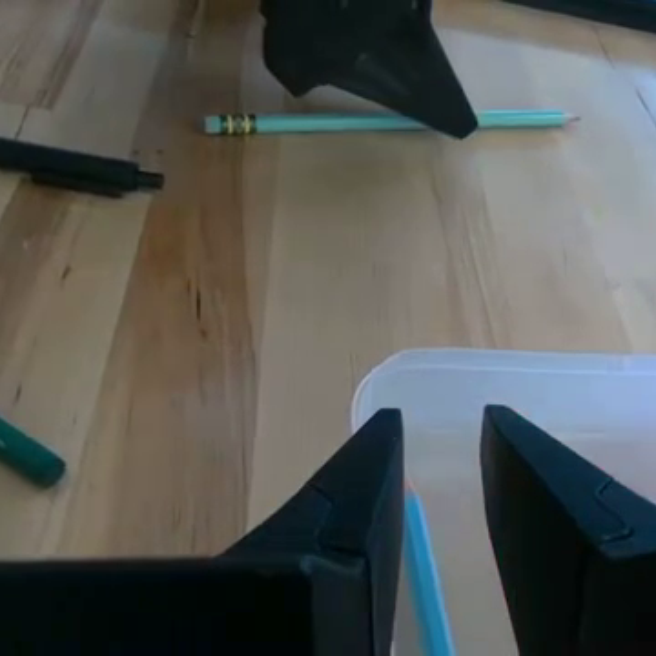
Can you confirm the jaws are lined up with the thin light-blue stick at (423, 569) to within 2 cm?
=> no
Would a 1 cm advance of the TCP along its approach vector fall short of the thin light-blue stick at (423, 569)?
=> yes
